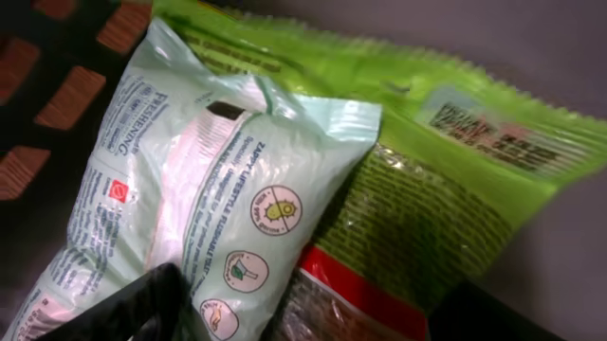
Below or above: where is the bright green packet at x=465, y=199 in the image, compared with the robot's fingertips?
Above.
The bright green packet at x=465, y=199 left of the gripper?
No.
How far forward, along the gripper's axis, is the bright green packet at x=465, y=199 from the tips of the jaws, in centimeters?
0.7 cm.
